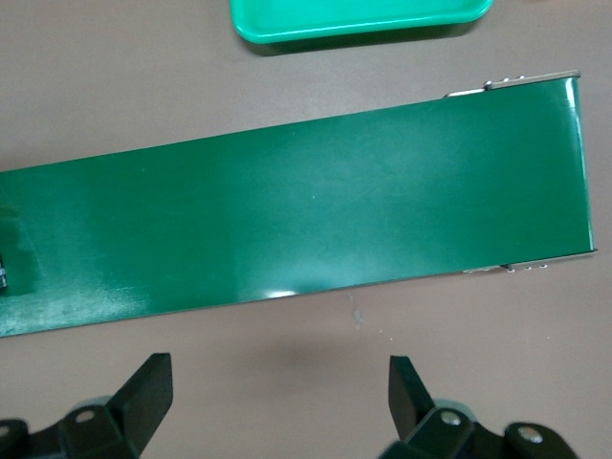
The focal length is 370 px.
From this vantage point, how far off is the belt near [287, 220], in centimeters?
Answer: About 32.2 centimeters.
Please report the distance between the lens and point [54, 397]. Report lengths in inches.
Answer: About 16.6 inches.
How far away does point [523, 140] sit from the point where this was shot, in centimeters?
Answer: About 31.2 centimeters.
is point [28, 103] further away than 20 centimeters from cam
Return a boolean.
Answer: True
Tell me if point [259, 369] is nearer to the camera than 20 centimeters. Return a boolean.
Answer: False
